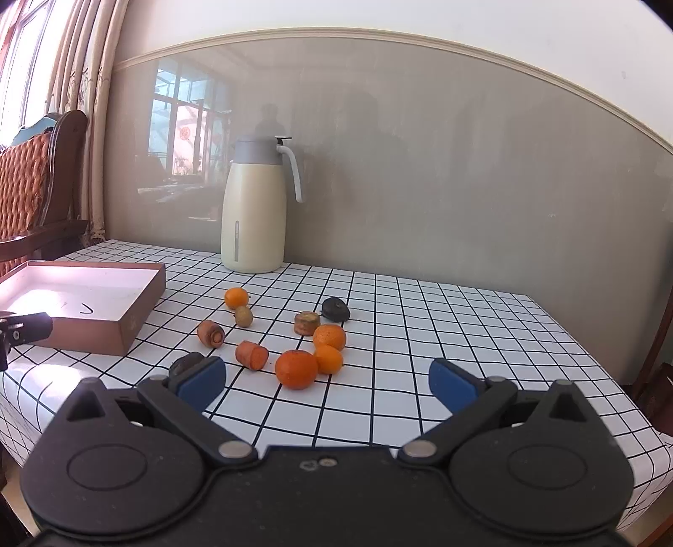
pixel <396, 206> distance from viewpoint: 26.4 in.
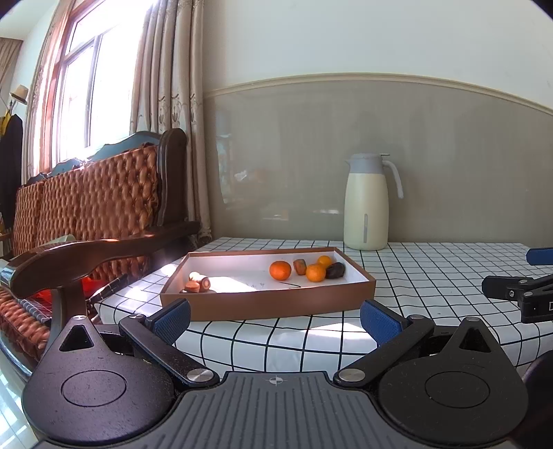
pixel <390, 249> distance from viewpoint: 28.0 in.
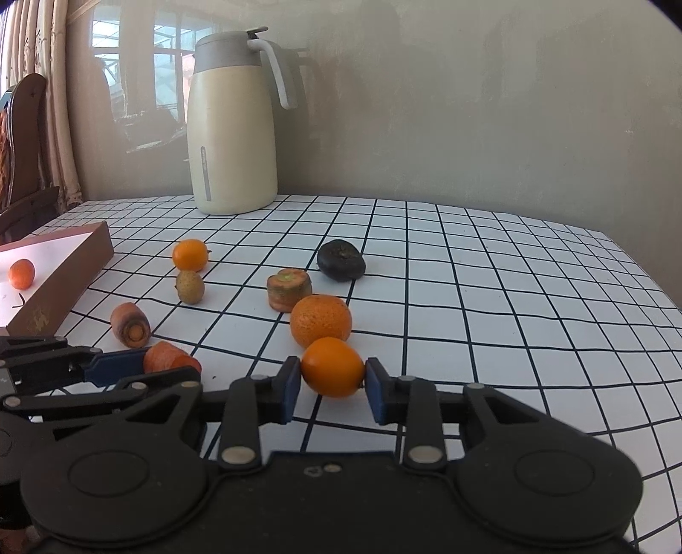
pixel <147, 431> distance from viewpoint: 2.2 in.
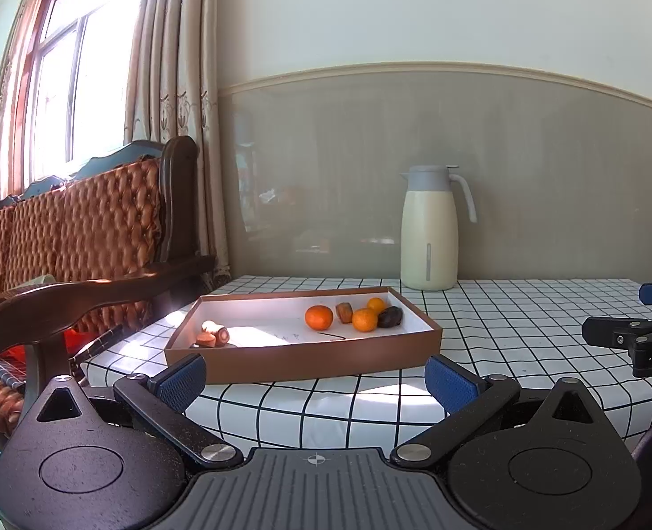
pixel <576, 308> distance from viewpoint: 20.8 in.
